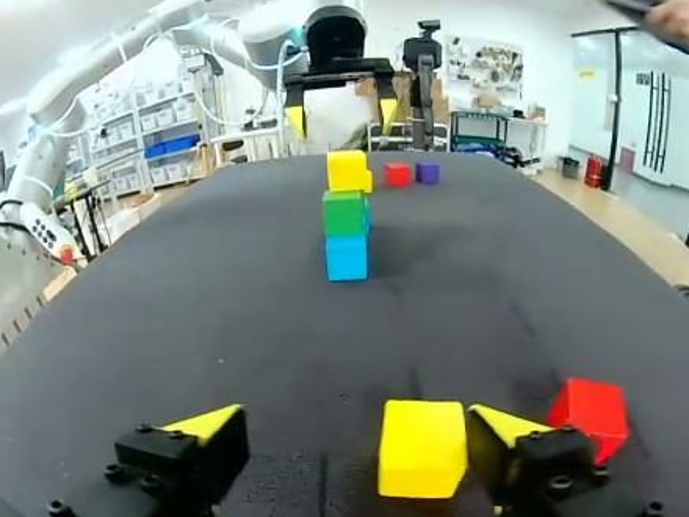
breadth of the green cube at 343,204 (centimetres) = 3.2
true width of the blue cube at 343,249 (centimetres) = 3.1
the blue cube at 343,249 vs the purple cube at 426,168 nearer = blue cube
